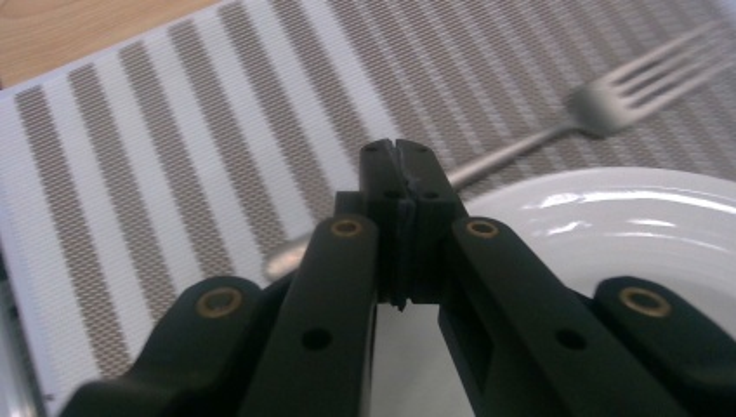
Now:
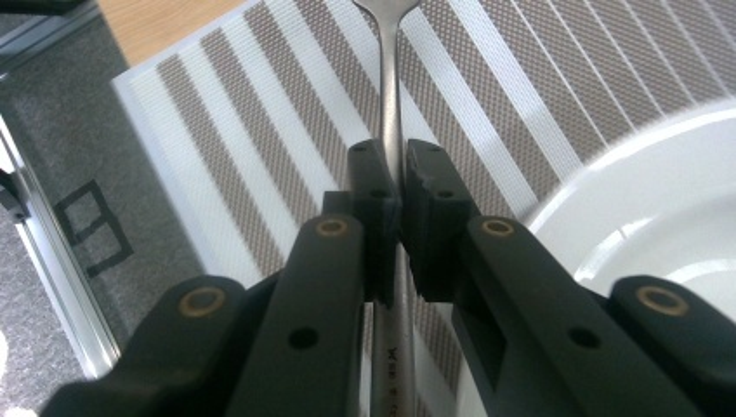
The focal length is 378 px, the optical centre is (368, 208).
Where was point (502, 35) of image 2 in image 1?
[383, 97]
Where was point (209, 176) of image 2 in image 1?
[47, 219]
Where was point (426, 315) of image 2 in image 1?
hidden
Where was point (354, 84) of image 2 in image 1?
[224, 133]
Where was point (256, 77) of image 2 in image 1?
[121, 117]
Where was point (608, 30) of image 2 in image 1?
[489, 101]
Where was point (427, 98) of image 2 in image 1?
[298, 154]
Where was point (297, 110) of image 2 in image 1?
[159, 155]
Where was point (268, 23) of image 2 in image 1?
[144, 64]
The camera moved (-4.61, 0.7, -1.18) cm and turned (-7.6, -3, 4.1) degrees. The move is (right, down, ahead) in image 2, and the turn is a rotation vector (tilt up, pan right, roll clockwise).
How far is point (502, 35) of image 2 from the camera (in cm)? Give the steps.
Same point in image 1: (383, 97)
Lens distortion: small
Without the rotation = (383, 97) rotated by (7.6, 3, -4.1) degrees = (394, 38)
Parallax in x = 394 - 502 = -108 px
Pixels from centre = 394 - 368 = 26 px
Depth = (focal length * move right - pixels from centre * move ahead) / parallax = (378 * (-4.61) - 26 * (-1.18)) / (-108) = (-1742.58 - (-30.68)) / (-108) = -1711.9 / (-108) = 15.9 cm
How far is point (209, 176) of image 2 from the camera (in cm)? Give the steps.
Same point in image 1: (47, 219)
Lens distortion: small
Without the rotation = (47, 219) rotated by (7.6, 3, -4.1) degrees = (79, 191)
Parallax in x = 79 - 209 = -130 px
Pixels from centre = 79 - 368 = -289 px
Depth = (focal length * move right - pixels from centre * move ahead) / parallax = (378 * (-4.61) - (-289) * (-1.18)) / (-130) = (-1742.58 - 341.02) / (-130) = -2083.6 / (-130) = 16.0 cm
